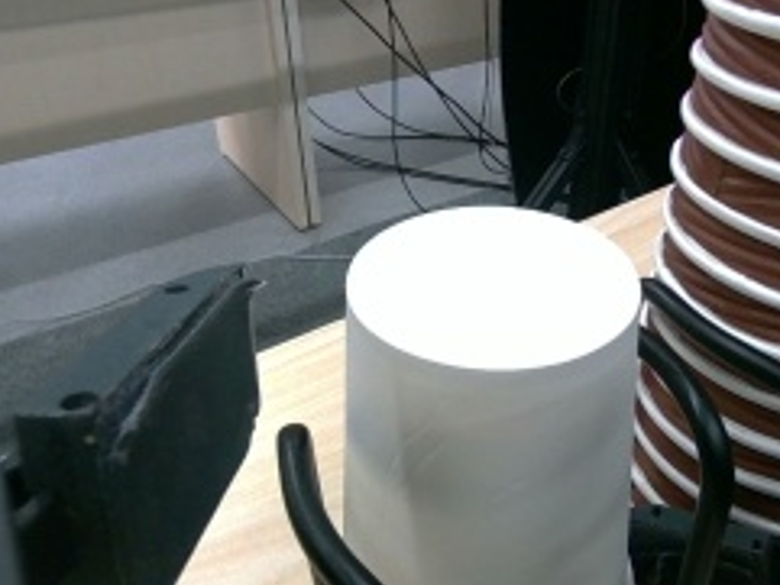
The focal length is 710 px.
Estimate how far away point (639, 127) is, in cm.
140.9
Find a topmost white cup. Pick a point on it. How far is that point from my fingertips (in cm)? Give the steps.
Where the fingertips would meet: at (531, 296), depth ≈ 11.4 cm
Topmost white cup: at (490, 395), depth ≈ 11.3 cm
Forward = object depth − fingertip depth = 11.3 − 11.4 = -0.1 cm
Right of the fingertips ≈ -0.7 cm
Down from the fingertips ≈ 1.6 cm
Distance = √(forward² + right² + down²) = √((-0.1)² + (-0.7)² + 1.6²) = 1.7 cm
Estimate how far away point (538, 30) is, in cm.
134.3
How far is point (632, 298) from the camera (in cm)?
11.3
